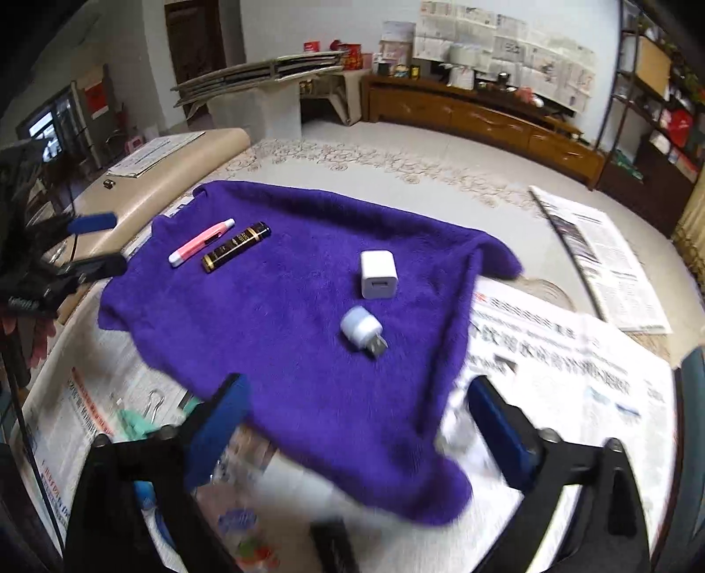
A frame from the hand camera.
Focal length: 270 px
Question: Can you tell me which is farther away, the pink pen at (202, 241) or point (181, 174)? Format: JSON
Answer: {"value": "point (181, 174)"}

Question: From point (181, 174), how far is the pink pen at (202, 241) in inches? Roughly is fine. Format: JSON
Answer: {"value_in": 9}

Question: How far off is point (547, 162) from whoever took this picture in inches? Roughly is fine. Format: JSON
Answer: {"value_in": 54}

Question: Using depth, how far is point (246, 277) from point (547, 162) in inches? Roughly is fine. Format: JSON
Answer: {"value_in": 80}

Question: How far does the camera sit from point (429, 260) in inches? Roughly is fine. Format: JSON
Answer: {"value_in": 9}

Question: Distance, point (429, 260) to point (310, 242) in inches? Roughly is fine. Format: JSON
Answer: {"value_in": 5}

